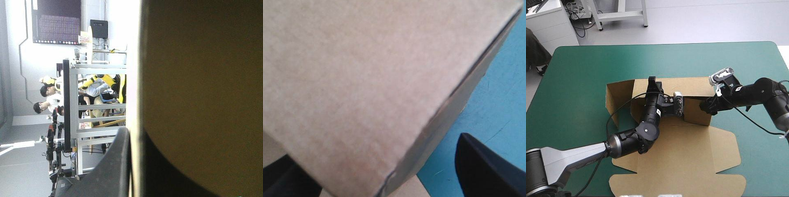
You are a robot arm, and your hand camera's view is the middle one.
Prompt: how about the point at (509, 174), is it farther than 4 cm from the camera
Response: yes

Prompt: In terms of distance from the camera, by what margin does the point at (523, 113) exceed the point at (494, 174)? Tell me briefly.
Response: Looks like 17.4 cm.

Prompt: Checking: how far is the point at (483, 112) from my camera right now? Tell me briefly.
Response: Around 26.3 cm.

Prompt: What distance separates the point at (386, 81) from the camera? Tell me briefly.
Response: I'd say 7.2 cm.

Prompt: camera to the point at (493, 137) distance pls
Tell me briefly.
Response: The camera is 25.6 cm from the point at (493, 137).

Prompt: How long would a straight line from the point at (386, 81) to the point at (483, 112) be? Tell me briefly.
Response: roughly 22.1 cm

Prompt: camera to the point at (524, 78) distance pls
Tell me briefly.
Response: I'd say 26.4 cm.

